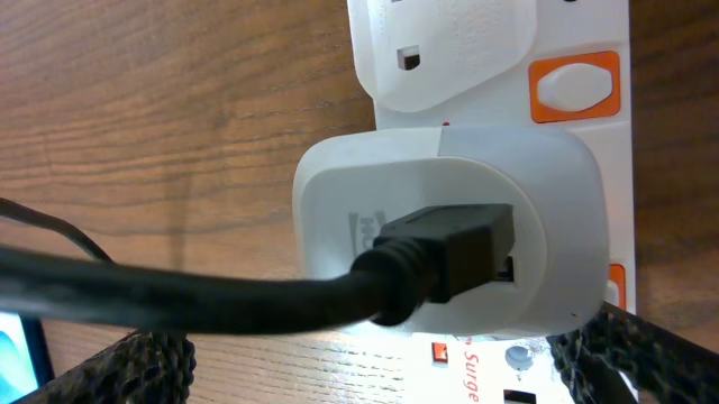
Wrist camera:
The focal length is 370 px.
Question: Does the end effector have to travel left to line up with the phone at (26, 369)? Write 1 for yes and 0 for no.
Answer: 1

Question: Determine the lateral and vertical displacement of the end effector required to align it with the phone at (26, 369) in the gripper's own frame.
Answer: left 238 millimetres, then down 148 millimetres

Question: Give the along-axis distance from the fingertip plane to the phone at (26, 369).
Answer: approx. 113 millimetres

